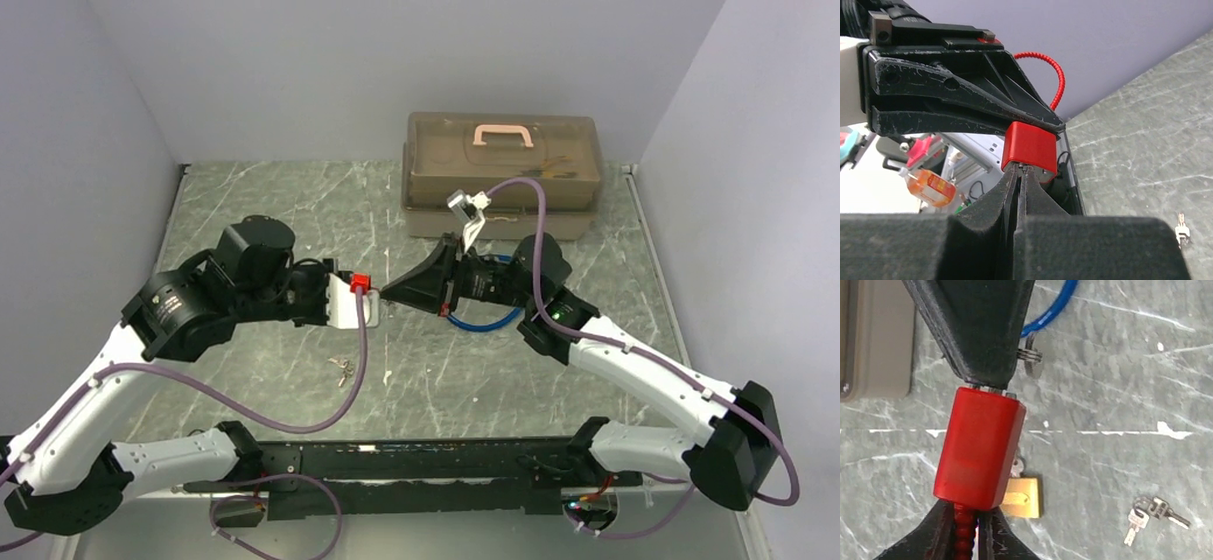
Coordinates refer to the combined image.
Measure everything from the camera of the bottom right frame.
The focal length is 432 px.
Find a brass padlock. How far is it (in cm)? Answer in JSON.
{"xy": [1021, 496], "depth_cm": 48.9}
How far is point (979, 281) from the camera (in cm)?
10.9
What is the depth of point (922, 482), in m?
0.59
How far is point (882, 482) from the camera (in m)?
0.63
